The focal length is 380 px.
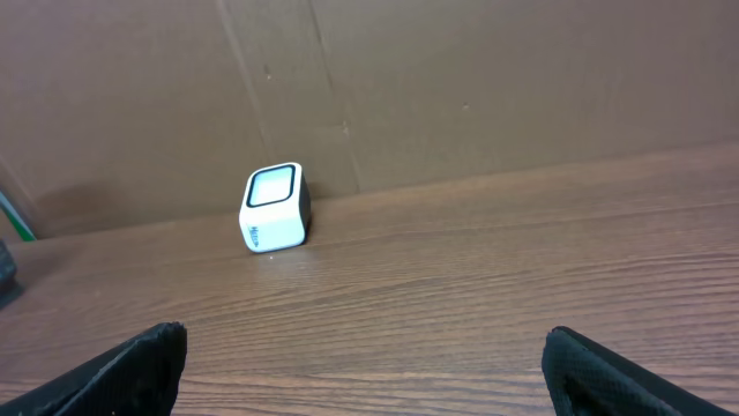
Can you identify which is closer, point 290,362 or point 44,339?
point 290,362

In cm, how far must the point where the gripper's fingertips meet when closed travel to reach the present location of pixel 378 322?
27.9

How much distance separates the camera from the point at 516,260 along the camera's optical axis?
395 millimetres

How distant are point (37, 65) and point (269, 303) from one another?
2.127 feet

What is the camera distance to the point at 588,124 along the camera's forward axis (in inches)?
21.26

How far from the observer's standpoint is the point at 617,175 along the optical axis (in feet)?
1.653

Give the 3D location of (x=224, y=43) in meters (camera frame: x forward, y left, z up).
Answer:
(0.583, 0.222, 0.256)

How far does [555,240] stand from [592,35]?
28.8cm

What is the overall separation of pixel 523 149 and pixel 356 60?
28.8 centimetres

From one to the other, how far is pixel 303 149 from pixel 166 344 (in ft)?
1.886

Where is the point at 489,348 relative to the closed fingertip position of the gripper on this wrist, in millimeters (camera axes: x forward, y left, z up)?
(210, -101, -81)

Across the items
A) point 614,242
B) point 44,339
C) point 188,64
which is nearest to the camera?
point 614,242

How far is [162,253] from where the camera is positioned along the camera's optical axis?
2.053 feet

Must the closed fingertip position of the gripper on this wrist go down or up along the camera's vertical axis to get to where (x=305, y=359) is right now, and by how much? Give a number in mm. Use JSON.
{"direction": "down", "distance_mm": 105}

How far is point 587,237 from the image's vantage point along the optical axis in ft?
1.316

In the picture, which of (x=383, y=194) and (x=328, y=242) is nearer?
(x=328, y=242)

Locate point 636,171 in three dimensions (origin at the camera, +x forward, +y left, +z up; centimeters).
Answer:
(50.1, -36.5, 4.7)

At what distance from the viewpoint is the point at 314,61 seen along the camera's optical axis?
0.571 m

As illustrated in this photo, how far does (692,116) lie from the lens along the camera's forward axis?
1.675 ft

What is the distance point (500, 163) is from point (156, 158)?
0.626 metres

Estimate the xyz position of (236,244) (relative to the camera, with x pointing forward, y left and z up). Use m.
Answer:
(0.590, 0.205, -0.060)

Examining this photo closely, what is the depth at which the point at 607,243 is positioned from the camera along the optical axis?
1.264 ft

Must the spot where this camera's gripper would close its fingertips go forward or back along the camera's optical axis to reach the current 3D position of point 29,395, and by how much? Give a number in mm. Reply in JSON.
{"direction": "back", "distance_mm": 36}

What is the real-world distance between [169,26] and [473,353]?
2.086 feet

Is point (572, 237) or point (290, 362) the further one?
point (572, 237)

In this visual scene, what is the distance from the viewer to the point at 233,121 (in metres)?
0.644

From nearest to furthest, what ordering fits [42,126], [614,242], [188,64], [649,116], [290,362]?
1. [290,362]
2. [614,242]
3. [649,116]
4. [188,64]
5. [42,126]
